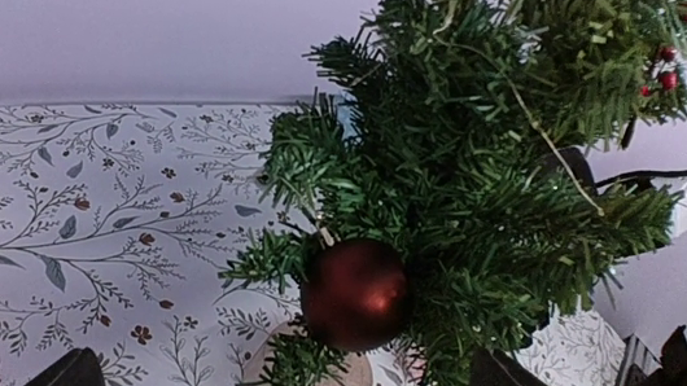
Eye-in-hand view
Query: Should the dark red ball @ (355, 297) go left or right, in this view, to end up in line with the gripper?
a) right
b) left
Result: b
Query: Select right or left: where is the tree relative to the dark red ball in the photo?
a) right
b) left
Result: a
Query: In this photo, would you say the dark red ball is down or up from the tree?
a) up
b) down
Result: b
